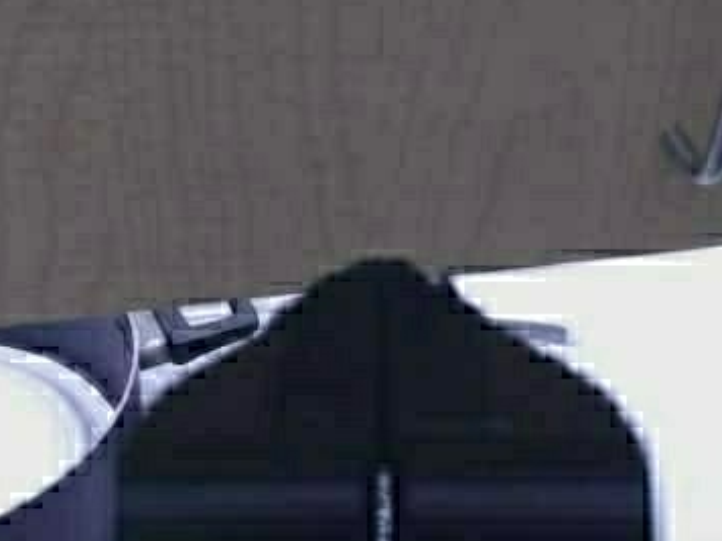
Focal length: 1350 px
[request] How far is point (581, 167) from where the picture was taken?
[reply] 0.418 m
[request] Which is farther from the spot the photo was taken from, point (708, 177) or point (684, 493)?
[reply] point (684, 493)
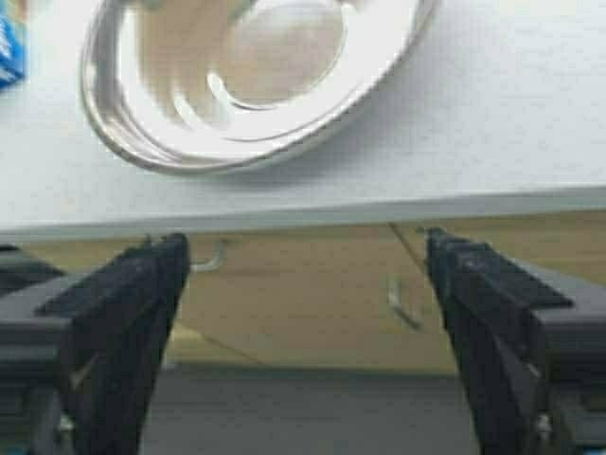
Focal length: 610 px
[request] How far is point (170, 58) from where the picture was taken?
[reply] 0.519 m
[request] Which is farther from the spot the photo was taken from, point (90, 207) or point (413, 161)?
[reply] point (90, 207)
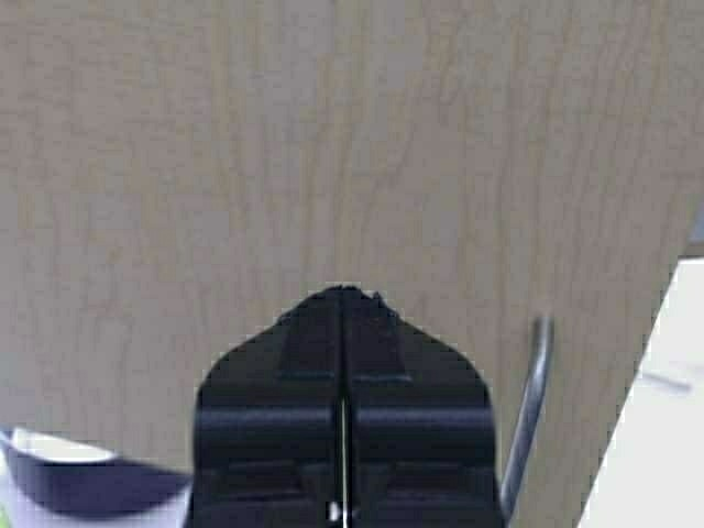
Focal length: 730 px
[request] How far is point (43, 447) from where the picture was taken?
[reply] 0.796 m
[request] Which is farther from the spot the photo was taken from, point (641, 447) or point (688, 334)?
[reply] point (688, 334)
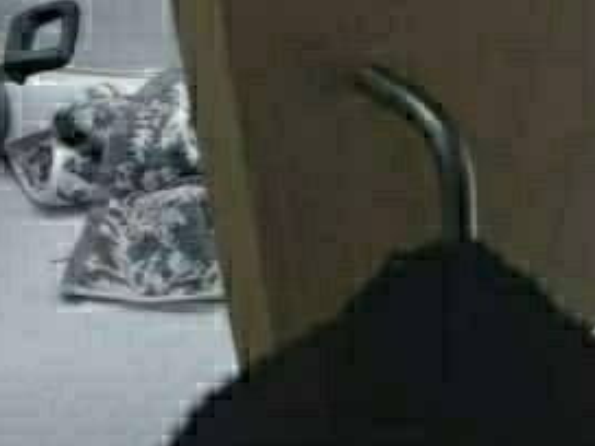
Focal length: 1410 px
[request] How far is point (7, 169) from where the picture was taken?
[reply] 1.046 m
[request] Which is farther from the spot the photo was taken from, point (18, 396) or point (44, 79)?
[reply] point (44, 79)
